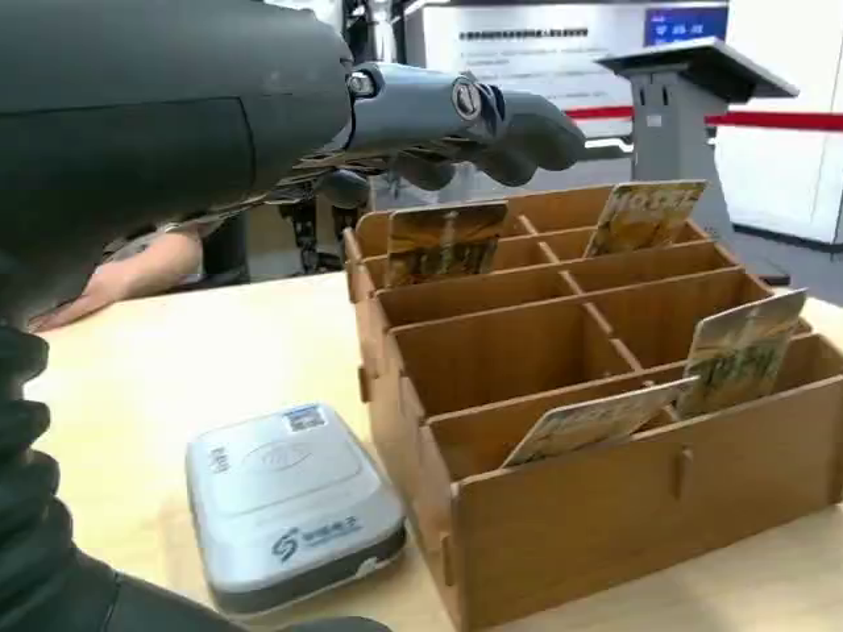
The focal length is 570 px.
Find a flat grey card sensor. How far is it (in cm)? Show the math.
Position in the image: (286, 508)
Opposite edges: (197, 537), (378, 473)
Size in the image = sqrt((378 - 197)^2 + (537 - 473)^2) = 192 px
Real size ≈ 8.2 cm
Distance = focal length * real size / size in the image = 570 * 8.2 / 192 = 24.3 cm
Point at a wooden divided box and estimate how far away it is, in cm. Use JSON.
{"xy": [660, 462], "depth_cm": 21.9}
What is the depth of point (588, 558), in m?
0.223
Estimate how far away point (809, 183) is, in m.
2.530
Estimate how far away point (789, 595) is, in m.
0.221
